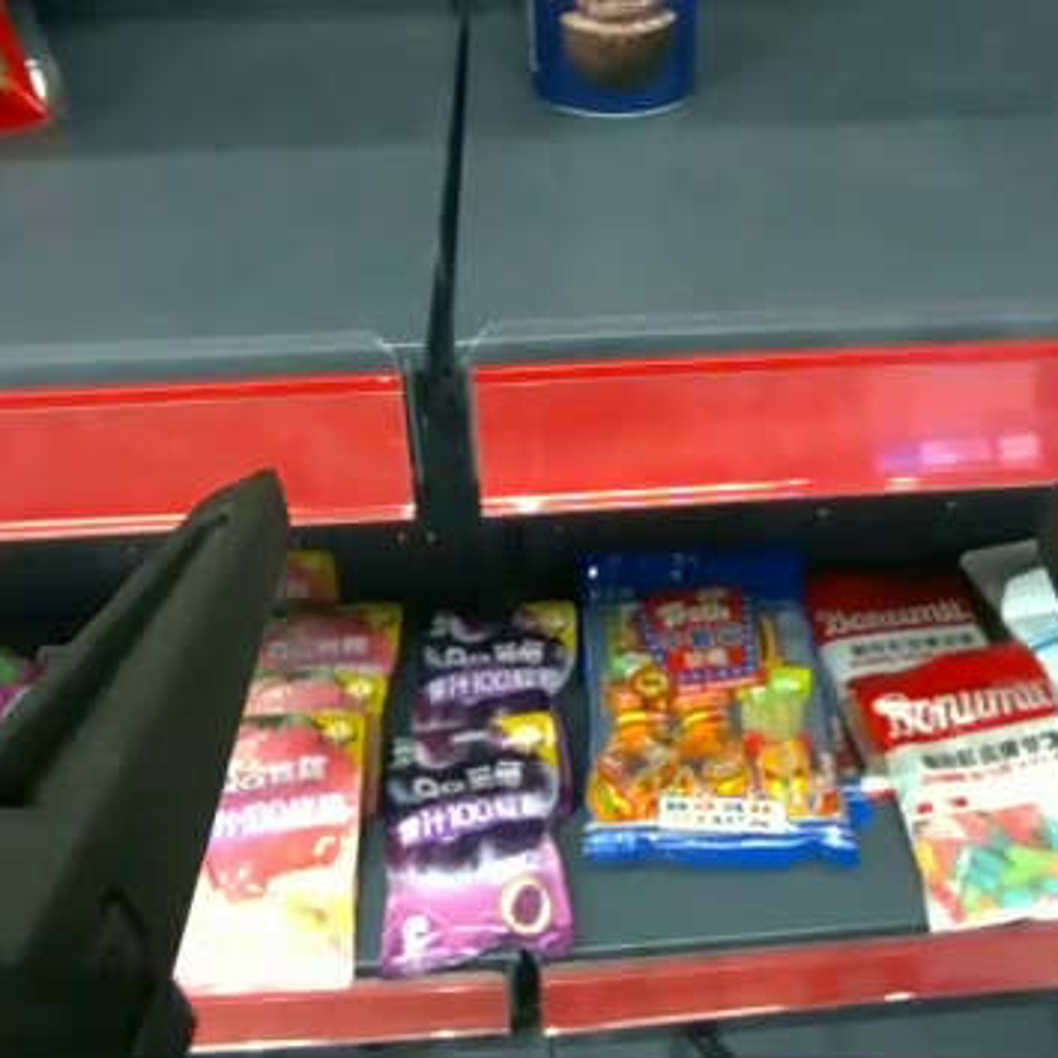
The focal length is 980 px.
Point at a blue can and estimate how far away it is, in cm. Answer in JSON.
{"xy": [614, 46], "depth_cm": 35.2}
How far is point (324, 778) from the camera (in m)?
0.60
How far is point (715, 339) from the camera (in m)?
0.26
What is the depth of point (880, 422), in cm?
26.0
